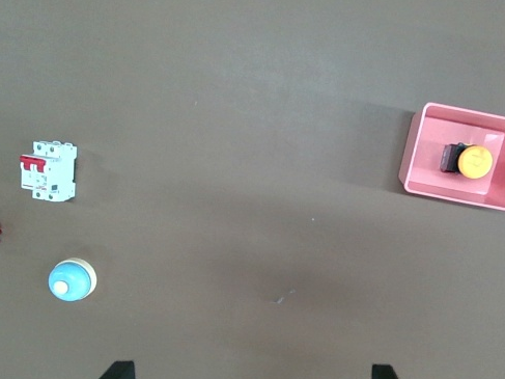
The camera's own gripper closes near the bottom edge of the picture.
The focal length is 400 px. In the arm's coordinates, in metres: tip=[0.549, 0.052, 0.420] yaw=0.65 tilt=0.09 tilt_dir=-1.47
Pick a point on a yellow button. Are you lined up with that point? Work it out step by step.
Yellow button: pixel (475, 159)
Spot straight below the gripper: (287, 212)
Offset right in the picture ≈ 0.228 m
Offset up in the picture ≈ 0.077 m
Picture right, in the arm's axes = (cos(yaw), sin(yaw)) = (cos(0.65), sin(0.65)) = (0.796, 0.605)
Picture up, in the arm's axes = (-sin(yaw), cos(yaw)) = (-0.605, 0.796)
Move = offset right × picture right + offset up × picture up = 0.228 × (0.796, 0.605) + 0.077 × (-0.605, 0.796) = (0.135, 0.199) m
New position = tip + move = (0.549, 0.052) + (0.135, 0.199) = (0.684, 0.251) m
Length of the move = √(0.135² + 0.199²) = 0.240 m
Lined up (within 0.02 m)? 0.240 ≥ 0.02, so no
